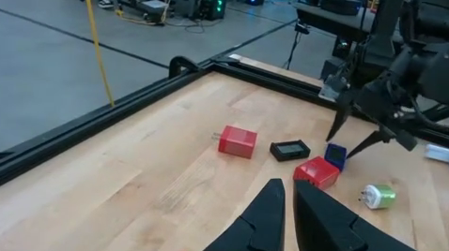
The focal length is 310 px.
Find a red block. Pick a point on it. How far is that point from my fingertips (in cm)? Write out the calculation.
Where the fingertips would meet: at (287, 189), depth ≈ 11.0 cm
Red block: at (239, 139), depth ≈ 49.4 cm
Ahead = object depth - fingertip depth = 49.4 - 11.0 = 38.4 cm
Right of the fingertips ≈ -4.2 cm
Down from the fingertips ≈ -1.4 cm
Distance = √(ahead² + right² + down²) = √(38.4² + (-4.2)² + (-1.4)²) = 38.7 cm
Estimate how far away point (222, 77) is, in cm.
77.1
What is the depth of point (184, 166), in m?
0.452
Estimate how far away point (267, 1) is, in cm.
576.7
